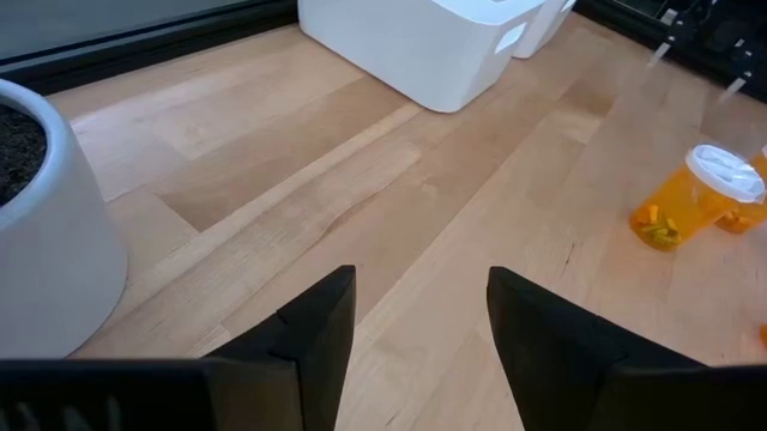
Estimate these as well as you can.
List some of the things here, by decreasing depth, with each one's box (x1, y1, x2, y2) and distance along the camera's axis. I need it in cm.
- white plastic bin: [513, 0, 575, 59]; 40.6 cm
- white plastic bin: [298, 0, 543, 113]; 28.5 cm
- orange pill bottle: [629, 144, 765, 251]; 23.4 cm
- white plant pot: [0, 80, 127, 358]; 12.8 cm

